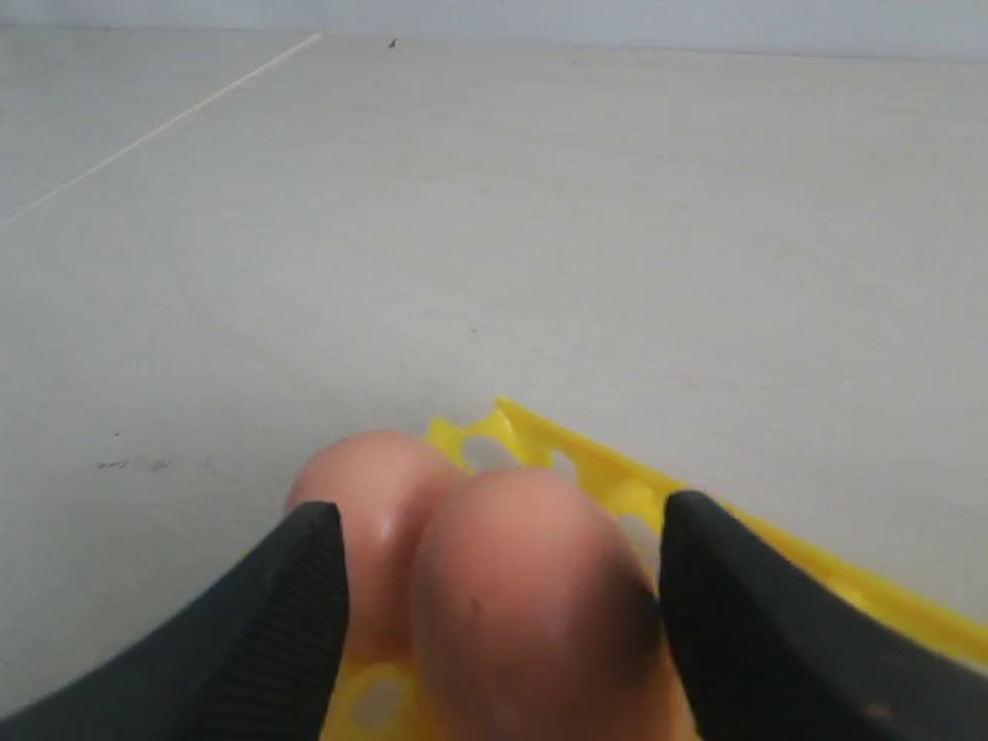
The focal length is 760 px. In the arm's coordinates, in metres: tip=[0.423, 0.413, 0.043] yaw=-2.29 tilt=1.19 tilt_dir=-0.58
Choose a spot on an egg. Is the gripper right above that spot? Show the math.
Egg: at (533, 604)
Spot straight below the gripper: (501, 554)
Error right in the picture ≈ 0.006 m
Error up in the picture ≈ -0.012 m
Picture right, in the arm's axes = (cos(yaw), sin(yaw)) = (cos(-2.29), sin(-2.29)) = (-0.659, -0.752)
Picture up, in the arm's axes = (-sin(yaw), cos(yaw)) = (0.752, -0.659)
Move = error right × picture right + error up × picture up = 0.006 × (-0.659, -0.752) + (-0.012) × (0.752, -0.659) = (-0.013, 0.003) m
New position = tip + move = (0.423, 0.413) + (-0.013, 0.003) = (0.410, 0.416) m
Distance to move = √((-0.013)² + 0.003²) = 0.013 m
Lined up (within 0.02 m)? 0.013 < 0.02, so yes
